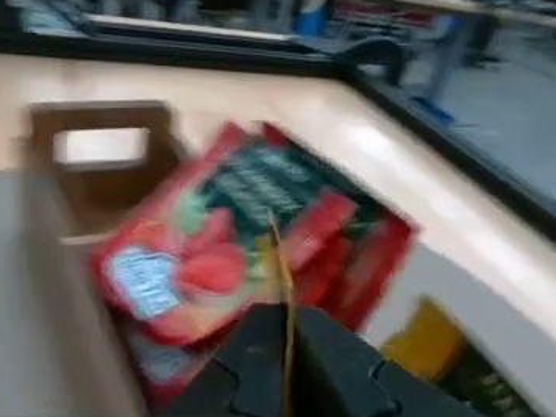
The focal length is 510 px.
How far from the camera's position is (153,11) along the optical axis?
1.96 metres

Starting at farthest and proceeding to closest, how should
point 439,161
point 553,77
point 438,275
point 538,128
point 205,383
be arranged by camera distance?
1. point 553,77
2. point 538,128
3. point 439,161
4. point 438,275
5. point 205,383

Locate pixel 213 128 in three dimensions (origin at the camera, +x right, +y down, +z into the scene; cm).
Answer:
(-5.2, -6.3, 39.9)

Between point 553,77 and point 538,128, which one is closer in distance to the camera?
point 538,128

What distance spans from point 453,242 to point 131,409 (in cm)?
25.5

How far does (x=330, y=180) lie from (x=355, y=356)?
0.259ft

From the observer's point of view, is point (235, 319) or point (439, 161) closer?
point (235, 319)

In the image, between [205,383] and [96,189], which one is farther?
[96,189]

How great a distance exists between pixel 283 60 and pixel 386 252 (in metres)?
0.45

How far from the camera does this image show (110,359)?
13.0 centimetres

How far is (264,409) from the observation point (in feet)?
0.20

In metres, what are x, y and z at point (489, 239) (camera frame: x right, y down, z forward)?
(0.137, 0.021, 0.342)

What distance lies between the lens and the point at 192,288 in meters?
0.14

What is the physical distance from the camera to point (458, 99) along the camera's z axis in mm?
3667

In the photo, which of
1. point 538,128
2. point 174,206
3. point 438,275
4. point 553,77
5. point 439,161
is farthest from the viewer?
point 553,77

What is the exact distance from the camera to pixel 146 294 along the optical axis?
0.484 feet

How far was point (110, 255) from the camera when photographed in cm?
16.3

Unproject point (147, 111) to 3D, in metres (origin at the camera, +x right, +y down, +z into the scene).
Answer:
(-0.063, -0.047, 0.241)

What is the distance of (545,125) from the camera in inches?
139.89

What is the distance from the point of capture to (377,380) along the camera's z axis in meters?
0.07

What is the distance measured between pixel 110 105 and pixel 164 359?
0.14m

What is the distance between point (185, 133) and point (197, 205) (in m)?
0.23

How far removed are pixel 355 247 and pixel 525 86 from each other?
15.676 ft
